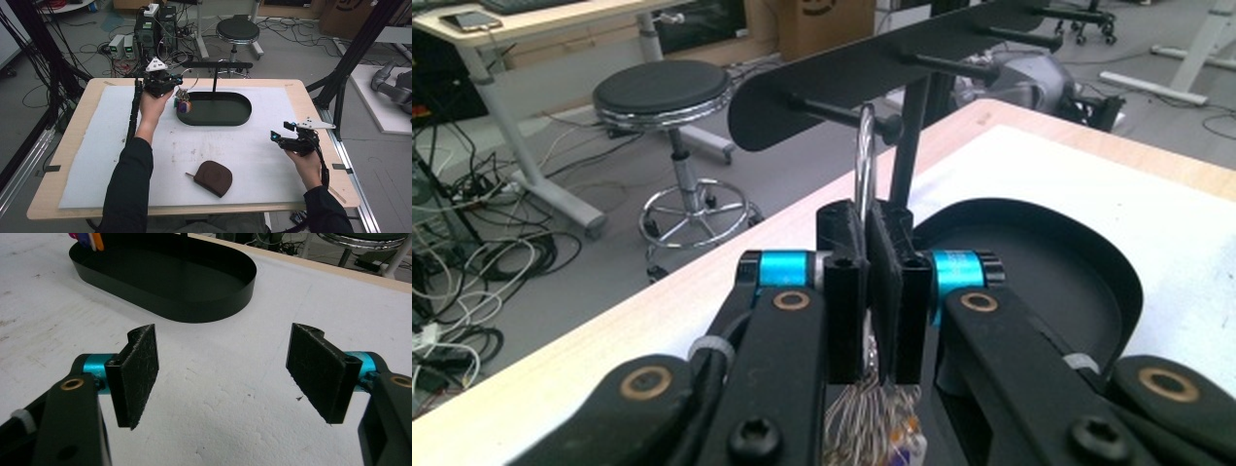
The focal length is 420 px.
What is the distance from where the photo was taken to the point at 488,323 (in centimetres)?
106.2

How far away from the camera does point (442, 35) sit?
2.892ft

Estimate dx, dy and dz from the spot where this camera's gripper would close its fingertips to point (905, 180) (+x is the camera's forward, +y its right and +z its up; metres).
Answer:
(0.135, 0.038, 0.036)

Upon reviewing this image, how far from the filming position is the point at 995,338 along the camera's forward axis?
6.2 cm

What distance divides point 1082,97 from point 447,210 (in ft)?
7.279

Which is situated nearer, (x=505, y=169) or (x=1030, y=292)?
(x=1030, y=292)

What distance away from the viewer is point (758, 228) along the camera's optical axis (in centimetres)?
40.1

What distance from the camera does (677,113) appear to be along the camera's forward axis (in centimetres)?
88.9

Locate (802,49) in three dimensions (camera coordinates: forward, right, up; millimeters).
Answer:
(2288, -112, 991)

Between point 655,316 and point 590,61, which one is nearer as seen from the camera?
point 655,316

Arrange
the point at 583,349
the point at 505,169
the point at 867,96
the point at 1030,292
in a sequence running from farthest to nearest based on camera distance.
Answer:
the point at 505,169
the point at 1030,292
the point at 583,349
the point at 867,96

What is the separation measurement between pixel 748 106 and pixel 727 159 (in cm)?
158.1

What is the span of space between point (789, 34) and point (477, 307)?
75.46 inches

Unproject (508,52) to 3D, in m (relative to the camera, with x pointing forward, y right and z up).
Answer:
(1.277, -0.962, 0.545)

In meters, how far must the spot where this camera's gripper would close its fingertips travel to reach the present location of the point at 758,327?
0.052

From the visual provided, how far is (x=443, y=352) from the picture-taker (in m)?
0.986

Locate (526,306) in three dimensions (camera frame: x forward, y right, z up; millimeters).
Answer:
(1108, -782, -199)

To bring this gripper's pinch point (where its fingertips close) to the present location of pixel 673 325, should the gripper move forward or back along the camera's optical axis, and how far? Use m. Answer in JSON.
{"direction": "forward", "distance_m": 0.193}

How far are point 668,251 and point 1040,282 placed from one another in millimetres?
1087

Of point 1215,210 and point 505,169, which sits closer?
point 1215,210

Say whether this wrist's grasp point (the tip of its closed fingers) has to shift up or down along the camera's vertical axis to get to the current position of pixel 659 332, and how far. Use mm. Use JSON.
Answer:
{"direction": "down", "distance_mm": 66}

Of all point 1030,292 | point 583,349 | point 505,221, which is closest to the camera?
point 583,349

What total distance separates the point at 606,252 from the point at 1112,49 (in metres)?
3.127

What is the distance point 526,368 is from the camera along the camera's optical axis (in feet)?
0.926

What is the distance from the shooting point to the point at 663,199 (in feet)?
4.569

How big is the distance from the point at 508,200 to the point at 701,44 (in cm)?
137.5

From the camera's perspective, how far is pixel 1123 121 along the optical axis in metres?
1.929
